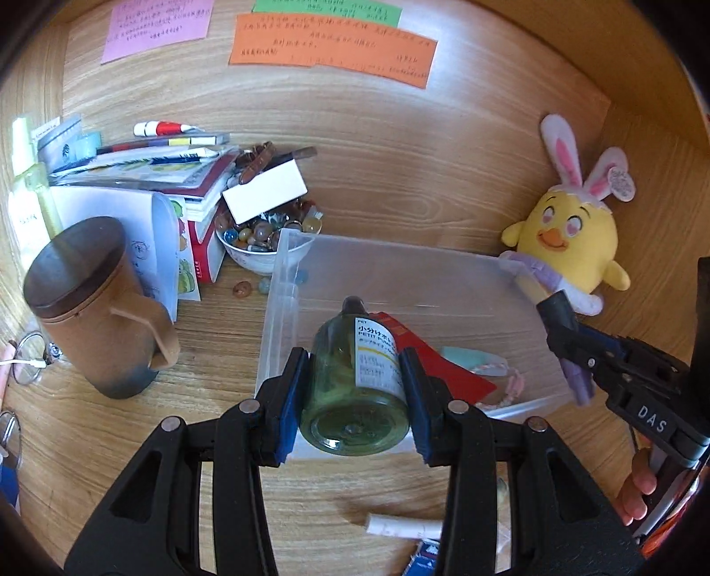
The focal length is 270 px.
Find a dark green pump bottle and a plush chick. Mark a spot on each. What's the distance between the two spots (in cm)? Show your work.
Dark green pump bottle: pixel (356, 405), depth ≈ 8.2 cm
Plush chick: pixel (568, 232), depth ≈ 25.5 cm
Offset in the image plane ≈ 28.2 cm
Depth offset = 25.5 − 8.2 = 17.3 cm
Straight-line distance = √(offset in the image plane² + depth offset²) = √(28.2² + 17.3²) = 33.1 cm
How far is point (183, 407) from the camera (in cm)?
16.2
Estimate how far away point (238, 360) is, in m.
0.204
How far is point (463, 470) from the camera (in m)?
0.050
